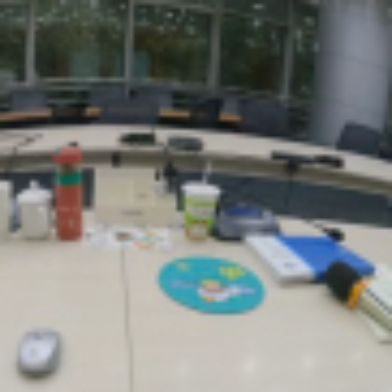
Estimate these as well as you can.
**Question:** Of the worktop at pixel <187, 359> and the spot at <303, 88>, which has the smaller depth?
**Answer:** The worktop at pixel <187, 359>

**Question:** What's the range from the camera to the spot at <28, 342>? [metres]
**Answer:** About 0.472m

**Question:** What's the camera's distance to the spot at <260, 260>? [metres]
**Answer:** About 0.887m

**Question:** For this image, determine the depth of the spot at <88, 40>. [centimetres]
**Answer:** About 505.1cm

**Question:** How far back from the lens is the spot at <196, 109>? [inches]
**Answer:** About 136.0in

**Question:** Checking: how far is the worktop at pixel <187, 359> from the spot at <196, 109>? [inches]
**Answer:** About 122.6in

